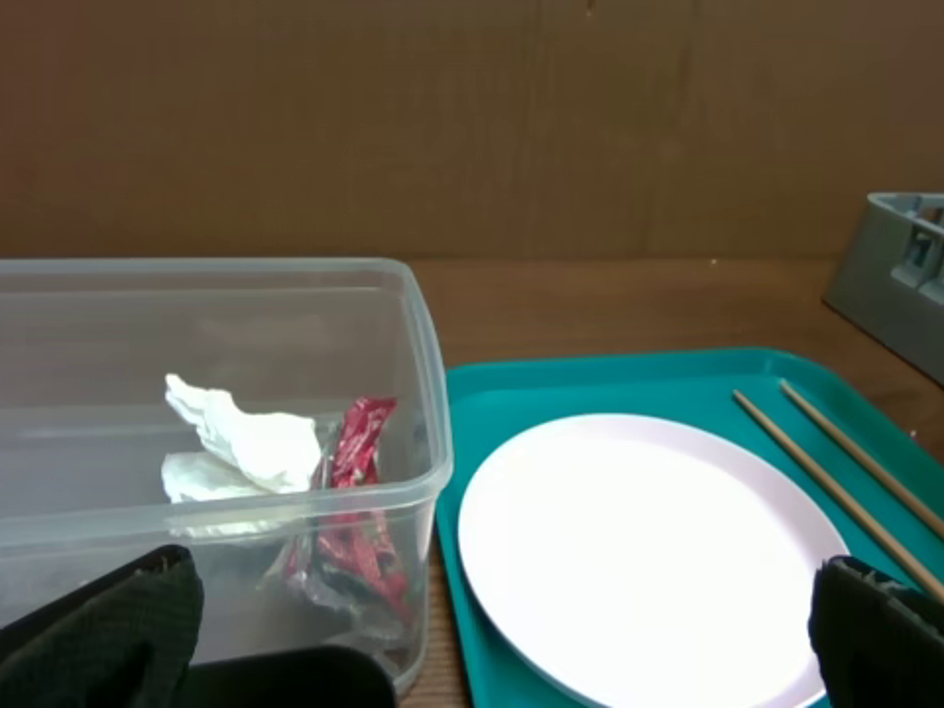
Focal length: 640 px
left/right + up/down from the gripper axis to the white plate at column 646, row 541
Right 6.8 centimetres; down 15.0 centimetres

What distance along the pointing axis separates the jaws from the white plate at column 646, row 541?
Around 17.4 centimetres

